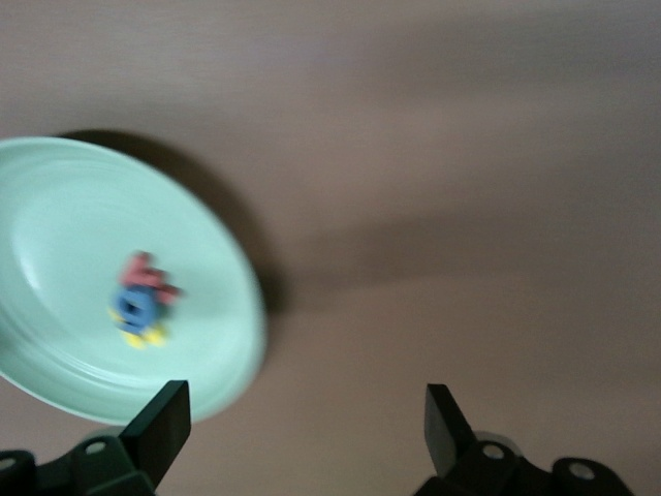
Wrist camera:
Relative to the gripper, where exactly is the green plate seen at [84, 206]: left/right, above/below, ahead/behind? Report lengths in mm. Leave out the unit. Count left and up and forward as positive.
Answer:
135, 83, 73
